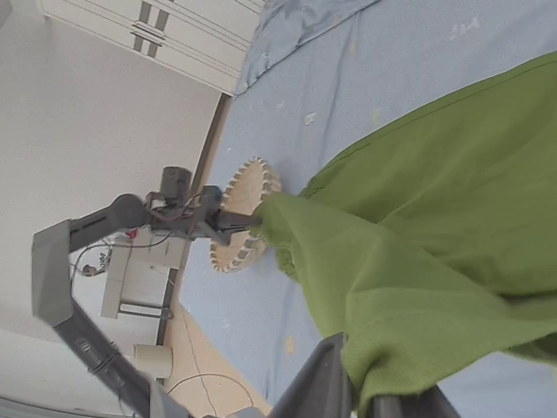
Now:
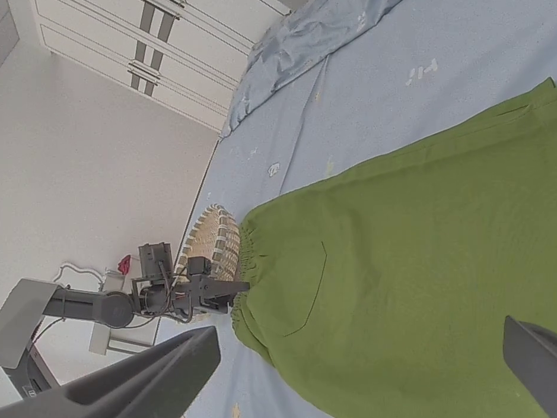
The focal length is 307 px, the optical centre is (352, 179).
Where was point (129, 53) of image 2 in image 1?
[132, 14]
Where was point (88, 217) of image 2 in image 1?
[93, 183]
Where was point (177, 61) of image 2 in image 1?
[183, 20]
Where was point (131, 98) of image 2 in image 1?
[132, 61]
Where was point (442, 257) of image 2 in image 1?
[500, 176]
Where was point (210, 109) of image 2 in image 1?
[214, 68]
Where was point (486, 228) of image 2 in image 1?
[535, 152]
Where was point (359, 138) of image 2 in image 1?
[405, 85]
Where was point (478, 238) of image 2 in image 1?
[529, 160]
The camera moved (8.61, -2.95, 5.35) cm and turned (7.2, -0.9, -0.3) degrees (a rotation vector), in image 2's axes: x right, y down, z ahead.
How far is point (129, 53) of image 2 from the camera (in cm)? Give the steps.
Same point in image 1: (132, 14)
Lens distortion: too large to triangulate
Estimated depth ≈ 166.1 cm
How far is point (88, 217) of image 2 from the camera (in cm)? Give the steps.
Same point in image 1: (93, 183)
Lens distortion: too large to triangulate
Estimated depth ≈ 236.6 cm
